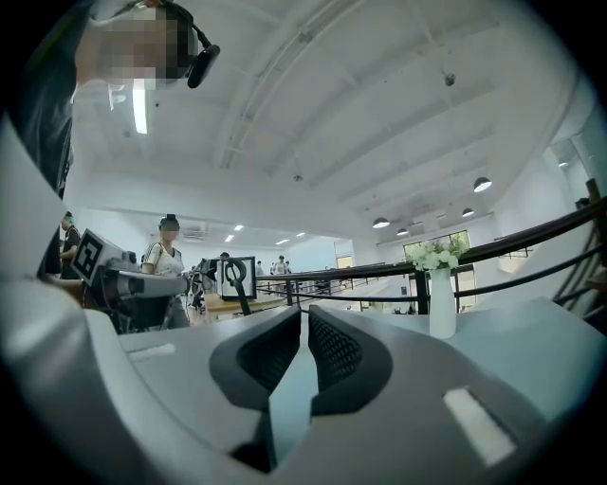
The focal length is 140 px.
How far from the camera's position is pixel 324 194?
16.268ft

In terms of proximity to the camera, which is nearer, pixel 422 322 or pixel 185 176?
pixel 422 322

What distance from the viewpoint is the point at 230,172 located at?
3.035 metres

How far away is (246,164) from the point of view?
3.097m

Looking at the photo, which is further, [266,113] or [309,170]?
[309,170]

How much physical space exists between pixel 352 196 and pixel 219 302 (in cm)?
496.4

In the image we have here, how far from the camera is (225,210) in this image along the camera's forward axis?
289.8cm

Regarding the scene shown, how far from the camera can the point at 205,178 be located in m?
2.664

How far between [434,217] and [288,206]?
18.710ft

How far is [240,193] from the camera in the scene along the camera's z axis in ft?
10.349

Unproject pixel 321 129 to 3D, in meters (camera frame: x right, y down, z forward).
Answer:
(0.368, -2.209, 2.507)

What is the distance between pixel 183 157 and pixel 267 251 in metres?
4.184

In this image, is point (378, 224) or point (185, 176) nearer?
point (185, 176)

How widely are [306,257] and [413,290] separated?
5.603m

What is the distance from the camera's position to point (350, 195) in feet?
16.258

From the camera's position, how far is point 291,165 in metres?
3.415

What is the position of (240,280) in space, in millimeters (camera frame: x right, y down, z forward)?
(-376, 257, 792)

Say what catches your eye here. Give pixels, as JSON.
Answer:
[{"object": "vase", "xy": [440, 304]}]
